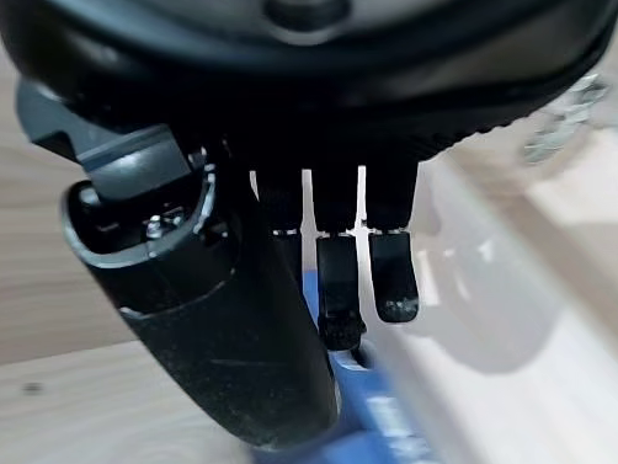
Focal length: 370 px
How far away from the viewer does pixel (474, 131) sit?
2.8 inches.
Give me the depth of pixel (457, 123).
The depth is 2.5 inches.
Could you work out the distance between pixel (613, 216) and pixel (457, 123)?
Estimated: 20.6 inches.
Looking at this photo, what's the depth of pixel (613, 216)?
18.4 inches or so.
Estimate how far from the lens pixel (232, 424) is.
3.4 inches.
Find the depth of pixel (377, 214).
I'd estimate 5.5 inches.
What distance separates pixel (169, 316) from the camera?
That's 2.4 inches.
